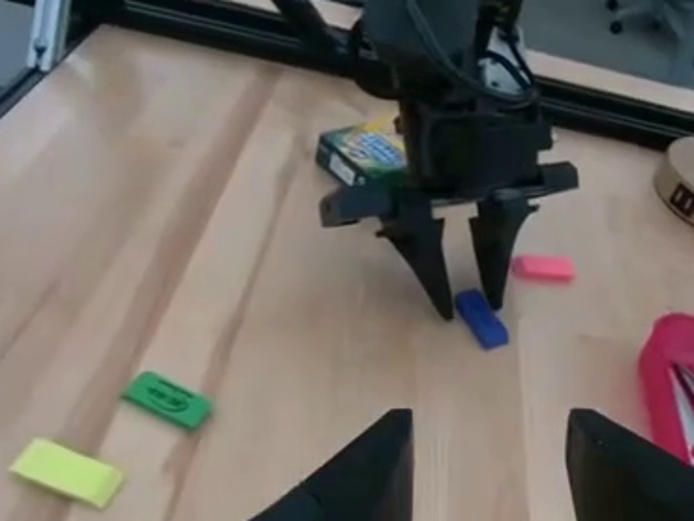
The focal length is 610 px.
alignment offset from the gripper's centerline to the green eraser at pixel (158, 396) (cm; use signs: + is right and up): [-16.1, -9.7]
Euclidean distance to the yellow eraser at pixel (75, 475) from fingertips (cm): 26.9
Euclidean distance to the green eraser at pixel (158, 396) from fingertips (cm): 27.8
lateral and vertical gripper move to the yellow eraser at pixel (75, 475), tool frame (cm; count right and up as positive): [-18.5, -11.6]
